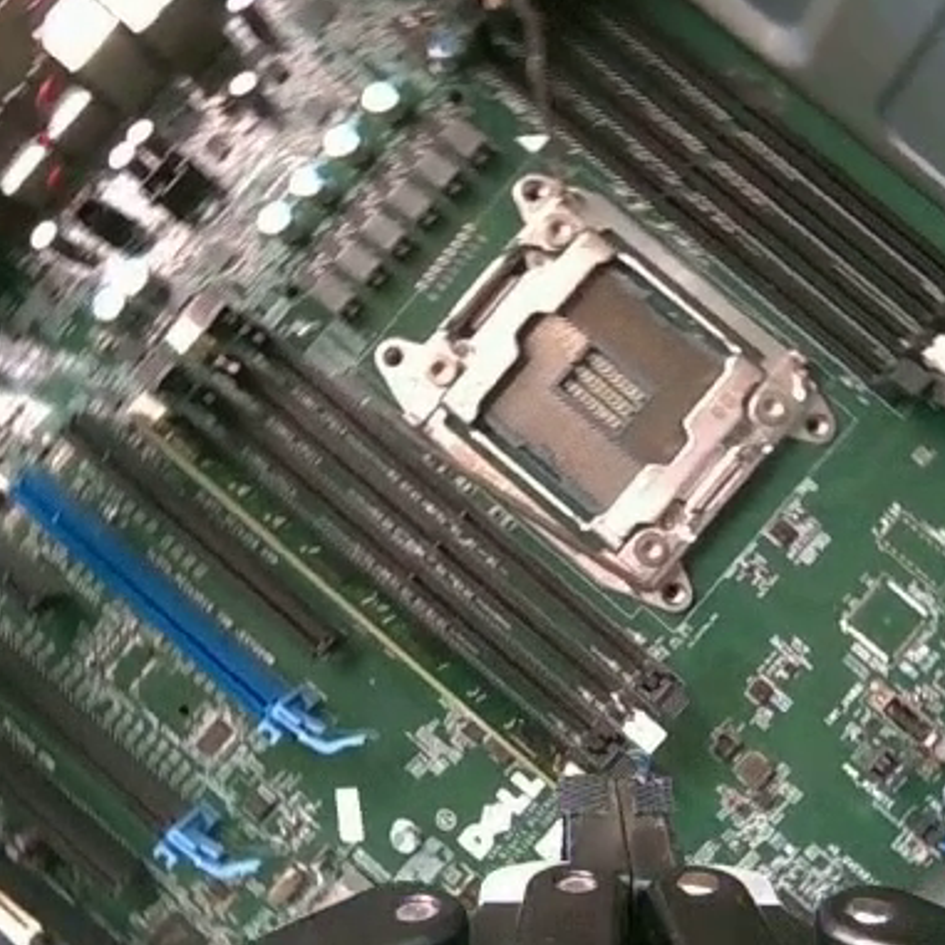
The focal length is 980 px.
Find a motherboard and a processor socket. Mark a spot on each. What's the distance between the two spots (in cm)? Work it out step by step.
Motherboard: at (452, 430), depth ≈ 25.2 cm
Processor socket: at (591, 385), depth ≈ 25.0 cm
Difference in the image plane ≈ 3.7 cm
Depth difference = 25.2 - 25.0 = 0.2 cm
Straight-line distance = √(difference in the image plane² + depth difference²) = √(3.7² + 0.2²) = 3.7 cm
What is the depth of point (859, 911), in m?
0.10
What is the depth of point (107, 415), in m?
0.26
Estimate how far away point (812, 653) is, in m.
0.25
